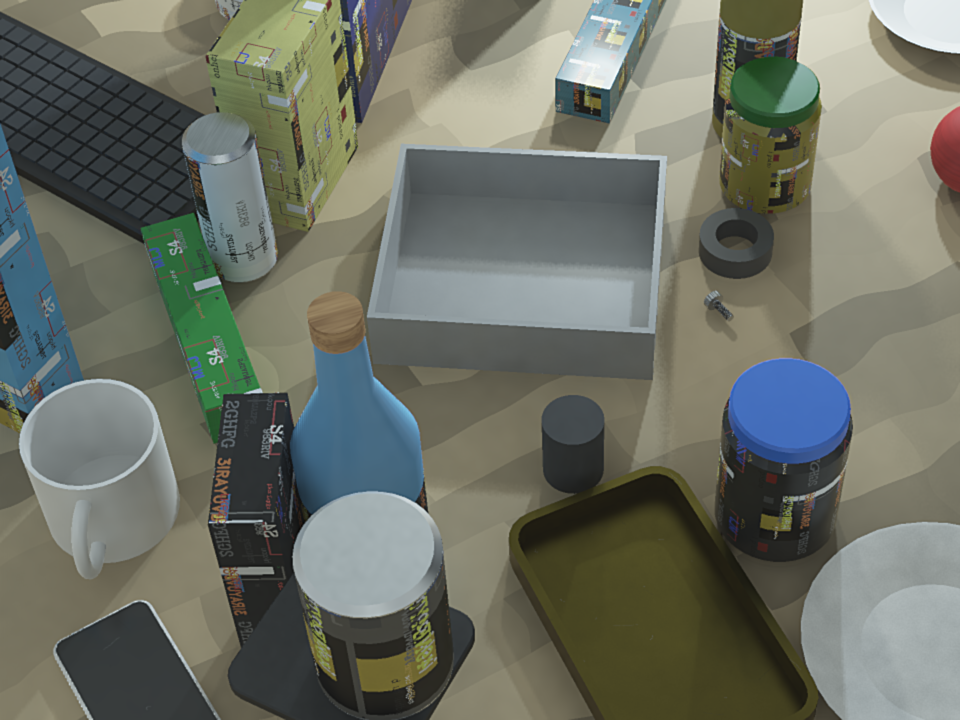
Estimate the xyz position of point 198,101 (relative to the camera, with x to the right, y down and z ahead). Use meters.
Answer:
(-0.235, -0.215, 1.565)

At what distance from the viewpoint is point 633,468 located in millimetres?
1306

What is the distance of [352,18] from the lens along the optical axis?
1463 millimetres

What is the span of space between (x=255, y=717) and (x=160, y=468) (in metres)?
0.18

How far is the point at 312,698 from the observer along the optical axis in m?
0.99

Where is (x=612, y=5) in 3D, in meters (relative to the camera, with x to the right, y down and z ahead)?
(0.110, -0.295, 1.564)

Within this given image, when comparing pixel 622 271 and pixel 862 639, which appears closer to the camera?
pixel 862 639

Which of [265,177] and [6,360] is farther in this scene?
[265,177]

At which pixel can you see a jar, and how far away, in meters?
[770, 135], 1.386 meters

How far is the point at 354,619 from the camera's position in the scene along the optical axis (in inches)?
35.50

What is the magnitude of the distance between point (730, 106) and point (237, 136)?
0.37 m

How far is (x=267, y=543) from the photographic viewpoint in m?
1.06

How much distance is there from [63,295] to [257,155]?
201mm

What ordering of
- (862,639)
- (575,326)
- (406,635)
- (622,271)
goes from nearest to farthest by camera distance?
(406,635)
(862,639)
(575,326)
(622,271)

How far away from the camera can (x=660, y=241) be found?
1.37 m

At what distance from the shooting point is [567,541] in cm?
126.5

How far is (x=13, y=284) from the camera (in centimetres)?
124.0

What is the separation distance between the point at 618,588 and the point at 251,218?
1.281ft
